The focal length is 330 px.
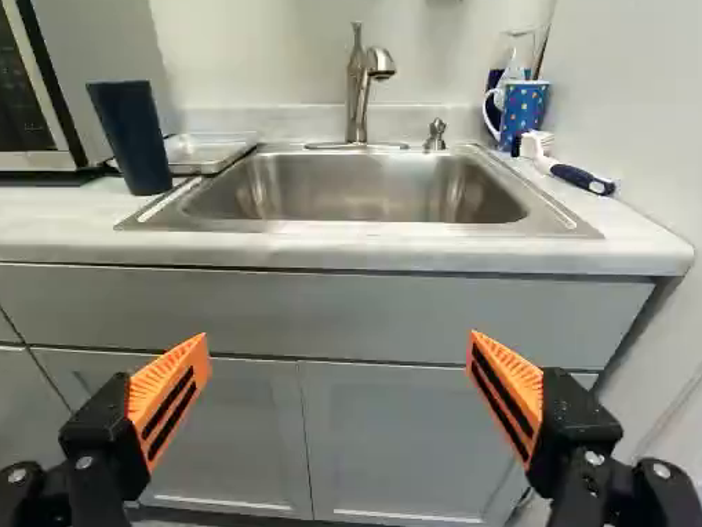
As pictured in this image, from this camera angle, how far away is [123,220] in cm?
45.7

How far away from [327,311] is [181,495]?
0.675 meters

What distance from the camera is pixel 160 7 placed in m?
0.790

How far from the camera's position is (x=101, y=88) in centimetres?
45.8

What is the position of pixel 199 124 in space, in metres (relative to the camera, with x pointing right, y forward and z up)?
(-0.419, 0.898, 0.381)

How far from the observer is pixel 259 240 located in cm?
41.3

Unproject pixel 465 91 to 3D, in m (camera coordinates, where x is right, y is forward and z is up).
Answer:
(0.292, 0.867, 0.440)

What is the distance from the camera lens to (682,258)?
0.392 m

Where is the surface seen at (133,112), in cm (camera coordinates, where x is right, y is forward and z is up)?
(-32.8, 48.4, 22.7)

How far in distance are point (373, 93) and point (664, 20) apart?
57.3 cm

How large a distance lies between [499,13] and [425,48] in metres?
0.176

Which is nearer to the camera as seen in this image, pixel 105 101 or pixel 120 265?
pixel 120 265

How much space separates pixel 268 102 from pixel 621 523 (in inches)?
39.02

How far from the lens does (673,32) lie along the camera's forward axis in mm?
429

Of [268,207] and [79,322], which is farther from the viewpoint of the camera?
[268,207]

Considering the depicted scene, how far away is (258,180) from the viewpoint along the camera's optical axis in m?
0.802

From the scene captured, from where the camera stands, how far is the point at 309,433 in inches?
22.77

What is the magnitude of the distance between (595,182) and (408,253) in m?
0.365

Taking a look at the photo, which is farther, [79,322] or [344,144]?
[344,144]

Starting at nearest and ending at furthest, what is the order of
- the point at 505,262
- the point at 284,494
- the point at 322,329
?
the point at 505,262 → the point at 322,329 → the point at 284,494

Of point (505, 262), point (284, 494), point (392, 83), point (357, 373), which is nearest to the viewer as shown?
point (505, 262)

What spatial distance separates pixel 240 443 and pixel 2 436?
0.470 meters

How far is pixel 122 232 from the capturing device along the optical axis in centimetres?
42.8
